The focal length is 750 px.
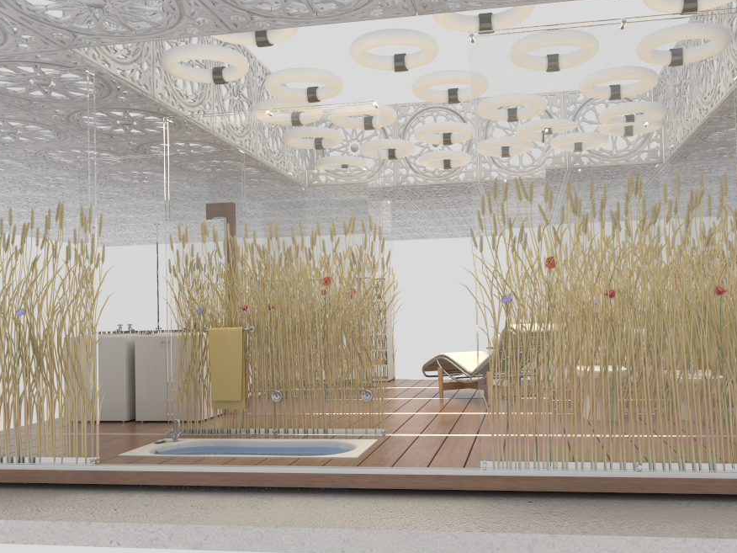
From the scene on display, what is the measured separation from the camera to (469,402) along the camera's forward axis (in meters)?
7.72

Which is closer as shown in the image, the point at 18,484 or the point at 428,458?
the point at 428,458

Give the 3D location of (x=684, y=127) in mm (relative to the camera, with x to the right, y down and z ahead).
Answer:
(1794, -846, 4200)

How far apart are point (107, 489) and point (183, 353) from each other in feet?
4.72

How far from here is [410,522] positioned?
12.8 ft

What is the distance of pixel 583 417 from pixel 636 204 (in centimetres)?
125

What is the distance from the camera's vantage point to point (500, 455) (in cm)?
432

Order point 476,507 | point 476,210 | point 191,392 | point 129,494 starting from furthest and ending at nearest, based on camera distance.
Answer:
point 191,392 → point 129,494 → point 476,210 → point 476,507

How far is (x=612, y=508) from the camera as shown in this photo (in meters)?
4.03

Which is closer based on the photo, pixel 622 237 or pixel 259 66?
pixel 622 237

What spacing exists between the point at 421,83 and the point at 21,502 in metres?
4.64

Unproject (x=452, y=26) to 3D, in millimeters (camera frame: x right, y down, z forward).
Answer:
(606, -1807, 5417)

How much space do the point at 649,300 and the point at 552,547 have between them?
1.51 m

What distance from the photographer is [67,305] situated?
4.95m

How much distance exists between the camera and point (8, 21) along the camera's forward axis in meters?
4.72

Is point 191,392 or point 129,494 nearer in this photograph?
point 129,494

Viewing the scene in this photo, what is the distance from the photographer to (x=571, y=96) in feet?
14.2

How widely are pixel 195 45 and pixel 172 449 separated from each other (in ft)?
10.3

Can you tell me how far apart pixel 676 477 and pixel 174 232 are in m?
4.17

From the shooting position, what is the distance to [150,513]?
426cm

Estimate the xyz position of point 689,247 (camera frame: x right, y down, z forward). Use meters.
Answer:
(1.81, -0.16, 4.16)

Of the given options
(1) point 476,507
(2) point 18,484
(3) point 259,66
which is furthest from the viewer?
(3) point 259,66

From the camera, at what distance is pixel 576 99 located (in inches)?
171
